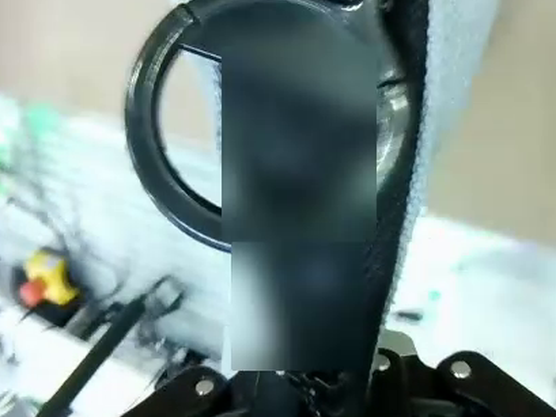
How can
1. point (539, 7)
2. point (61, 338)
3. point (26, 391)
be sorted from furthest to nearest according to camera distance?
point (26, 391) > point (61, 338) > point (539, 7)

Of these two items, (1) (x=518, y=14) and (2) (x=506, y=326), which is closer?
(1) (x=518, y=14)

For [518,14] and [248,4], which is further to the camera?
[518,14]

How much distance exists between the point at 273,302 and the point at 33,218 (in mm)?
841

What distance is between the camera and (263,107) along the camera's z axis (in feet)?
0.237

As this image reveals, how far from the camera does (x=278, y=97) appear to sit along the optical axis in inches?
2.81

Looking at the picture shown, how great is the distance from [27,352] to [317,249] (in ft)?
3.279

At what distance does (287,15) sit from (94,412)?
3.443 ft

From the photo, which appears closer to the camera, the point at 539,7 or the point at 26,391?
the point at 539,7

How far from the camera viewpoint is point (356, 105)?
6.9cm

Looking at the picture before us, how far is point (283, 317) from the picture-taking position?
8.2cm

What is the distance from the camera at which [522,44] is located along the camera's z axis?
252mm

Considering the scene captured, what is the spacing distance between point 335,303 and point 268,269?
0.012 meters

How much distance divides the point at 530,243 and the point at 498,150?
0.079m

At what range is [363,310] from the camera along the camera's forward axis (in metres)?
0.080

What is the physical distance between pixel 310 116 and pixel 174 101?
1.051 ft

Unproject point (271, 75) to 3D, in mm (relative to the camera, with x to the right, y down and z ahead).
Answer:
(-1, -20, 71)

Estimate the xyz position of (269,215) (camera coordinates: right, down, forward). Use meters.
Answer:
(-0.001, 0.001, 0.076)

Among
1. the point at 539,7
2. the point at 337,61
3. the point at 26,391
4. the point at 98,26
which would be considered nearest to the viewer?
the point at 337,61

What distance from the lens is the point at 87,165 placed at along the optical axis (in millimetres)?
674

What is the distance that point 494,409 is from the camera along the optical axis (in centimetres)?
9.2

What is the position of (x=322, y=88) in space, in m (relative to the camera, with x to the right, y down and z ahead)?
(0.006, -0.017, 0.070)

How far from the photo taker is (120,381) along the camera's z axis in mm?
798
